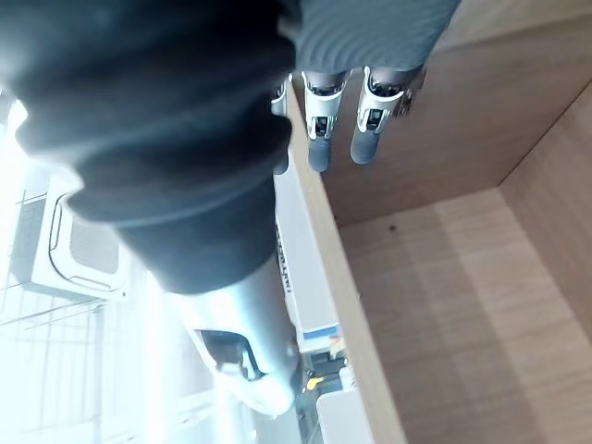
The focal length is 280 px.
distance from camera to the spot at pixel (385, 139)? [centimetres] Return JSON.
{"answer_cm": 35.8}
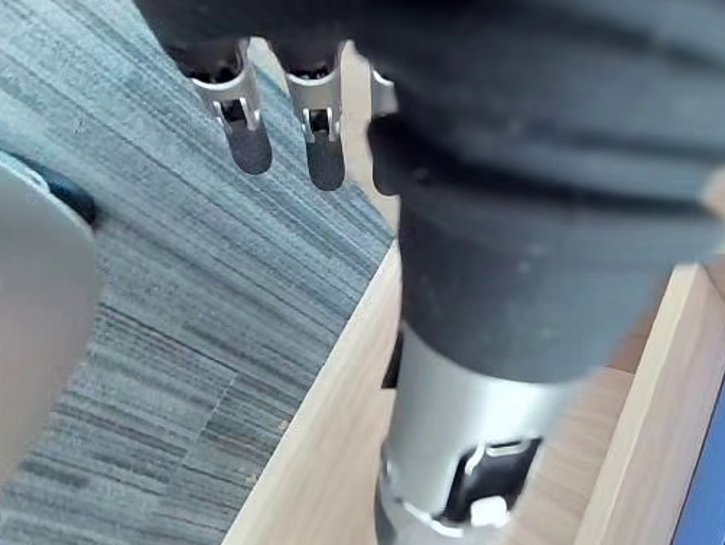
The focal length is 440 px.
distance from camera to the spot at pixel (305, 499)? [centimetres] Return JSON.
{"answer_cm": 62.0}
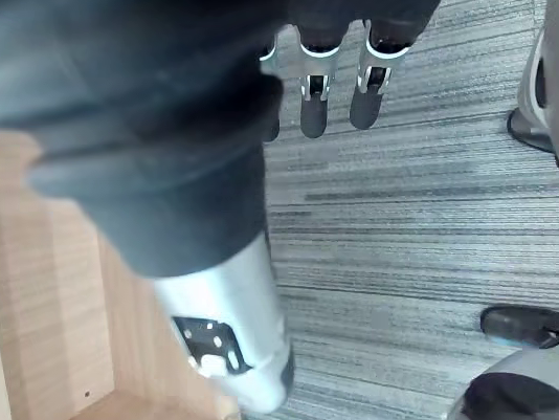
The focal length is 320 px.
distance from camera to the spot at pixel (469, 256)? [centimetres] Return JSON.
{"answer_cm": 52.3}
